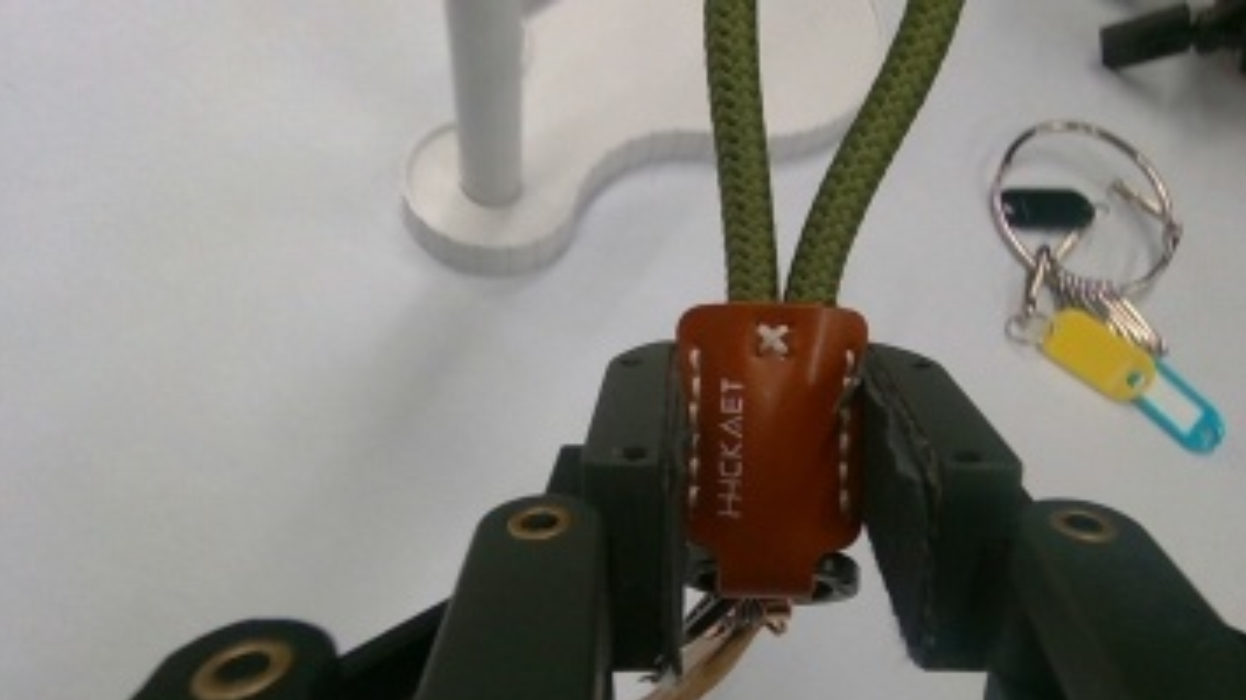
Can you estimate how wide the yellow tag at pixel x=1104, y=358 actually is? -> 2.1 centimetres
